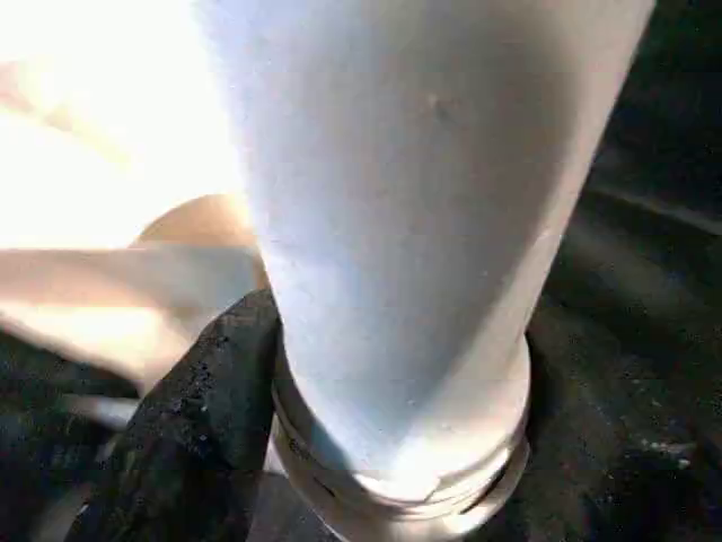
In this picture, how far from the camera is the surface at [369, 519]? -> 0.085 m, roughly.
